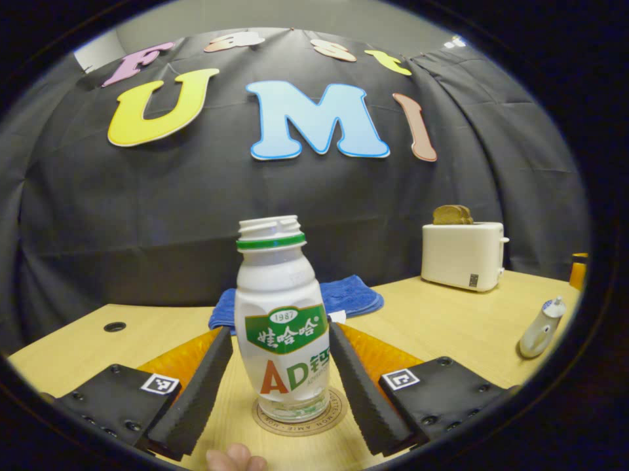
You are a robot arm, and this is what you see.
Prompt: So how far away from us is the point at (131, 216) in this picture?
Response: 39.1cm

Prompt: What distance is the point at (344, 330) from the camera at?
Response: 13.2cm

Prompt: distance the point at (219, 367) and the point at (131, 216)
Response: 53.6cm

Prompt: If you stretched a string from the point at (136, 245) straight to the point at (211, 369), how long would it be?
Response: 51.7cm

Prompt: What's the camera's distance to the point at (211, 369)?
Response: 8.2cm

